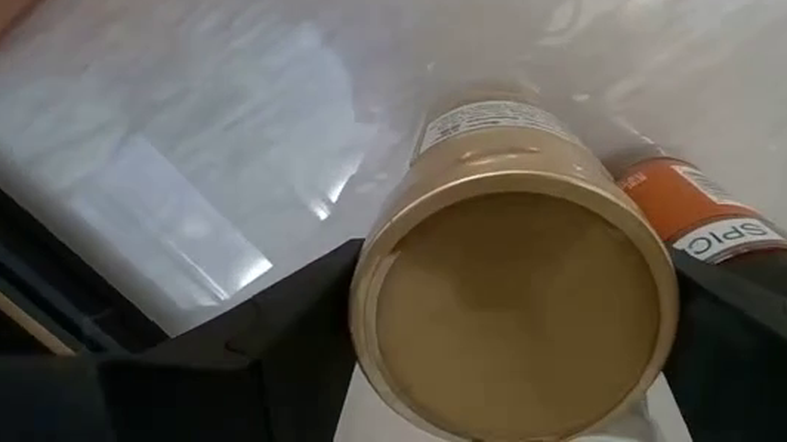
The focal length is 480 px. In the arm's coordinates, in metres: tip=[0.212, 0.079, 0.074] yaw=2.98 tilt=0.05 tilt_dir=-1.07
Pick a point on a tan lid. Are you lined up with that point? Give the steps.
Tan lid: pixel (517, 317)
Spot straight below the gripper: (507, 263)
Offset right in the image ≈ 0.001 m
Offset up in the image ≈ 0.001 m
Image right, in the arm's axes = (cos(yaw), sin(yaw)) = (cos(2.98), sin(2.98)) = (-0.987, 0.161)
Image up, in the arm's axes = (-sin(yaw), cos(yaw)) = (-0.161, -0.987)
Move = offset right · image right + offset up · image up = 0.001 · (-0.987, 0.161) + 0.001 · (-0.161, -0.987) = (-0.001, -0.001) m
Target = tip + move = (0.212, 0.079) + (-0.001, -0.001) = (0.211, 0.078) m
Length of the move = √((-0.001)² + (-0.001)²) = 0.001 m
Lined up (within 0.02 m)? 0.001 < 0.02, so yes
